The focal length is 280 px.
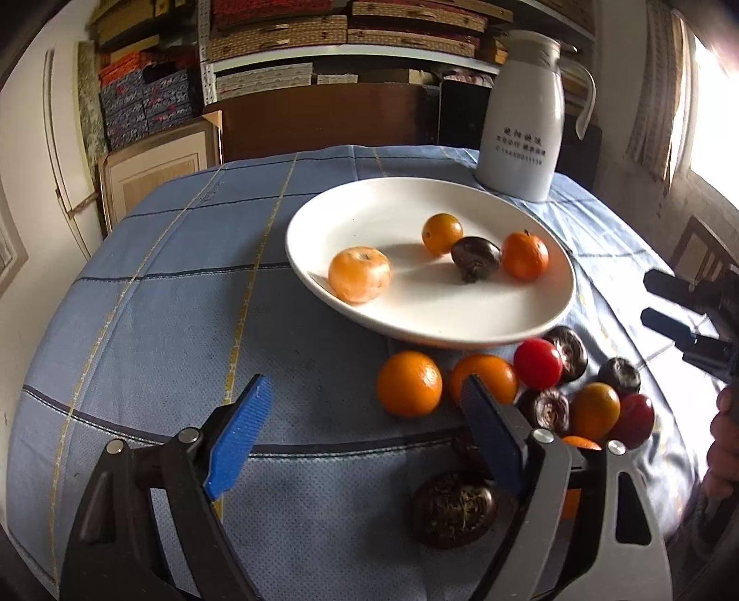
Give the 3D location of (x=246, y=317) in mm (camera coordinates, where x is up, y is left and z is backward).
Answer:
(-10, 91, -206)

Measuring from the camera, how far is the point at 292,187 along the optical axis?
391mm

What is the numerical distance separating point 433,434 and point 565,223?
1.290ft

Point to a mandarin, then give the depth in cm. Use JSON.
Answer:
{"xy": [525, 255], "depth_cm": 21.1}

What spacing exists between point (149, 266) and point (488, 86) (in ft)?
4.564

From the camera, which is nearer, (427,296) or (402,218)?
(427,296)

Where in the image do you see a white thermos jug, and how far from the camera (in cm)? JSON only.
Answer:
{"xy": [520, 120], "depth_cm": 31.5}

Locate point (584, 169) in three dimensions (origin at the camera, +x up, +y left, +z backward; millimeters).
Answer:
(701, -1139, -1020)

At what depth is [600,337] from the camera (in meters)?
0.191

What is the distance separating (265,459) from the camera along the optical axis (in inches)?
5.23

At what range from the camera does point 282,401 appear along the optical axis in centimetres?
15.9

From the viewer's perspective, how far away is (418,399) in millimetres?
134

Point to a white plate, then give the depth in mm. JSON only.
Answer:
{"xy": [370, 213], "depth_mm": 304}

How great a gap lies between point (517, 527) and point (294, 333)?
180 millimetres

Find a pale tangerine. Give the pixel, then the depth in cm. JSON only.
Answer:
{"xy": [359, 275], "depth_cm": 18.1}

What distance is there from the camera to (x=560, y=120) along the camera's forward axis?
0.301 metres

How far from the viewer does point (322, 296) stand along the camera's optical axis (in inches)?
6.59

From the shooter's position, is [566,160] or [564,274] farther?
[566,160]

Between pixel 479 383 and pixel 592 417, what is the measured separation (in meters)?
0.102

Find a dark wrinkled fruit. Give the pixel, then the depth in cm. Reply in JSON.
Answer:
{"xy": [476, 259], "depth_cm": 20.9}

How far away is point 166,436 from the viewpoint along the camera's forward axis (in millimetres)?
133

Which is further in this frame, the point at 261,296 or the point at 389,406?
the point at 261,296

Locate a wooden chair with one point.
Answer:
[702, 250]
